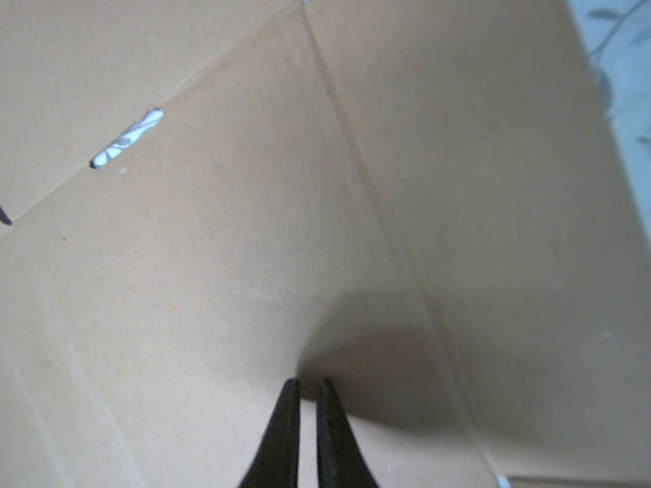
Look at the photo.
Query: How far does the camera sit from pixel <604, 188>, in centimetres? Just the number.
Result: 7.1
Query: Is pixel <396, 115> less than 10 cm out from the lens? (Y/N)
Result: Y
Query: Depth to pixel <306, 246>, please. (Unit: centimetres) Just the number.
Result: 8.9
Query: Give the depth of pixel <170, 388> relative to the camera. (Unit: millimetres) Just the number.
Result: 113
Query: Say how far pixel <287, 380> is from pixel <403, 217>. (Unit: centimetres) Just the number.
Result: 6.2
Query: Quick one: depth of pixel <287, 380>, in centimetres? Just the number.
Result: 9.2
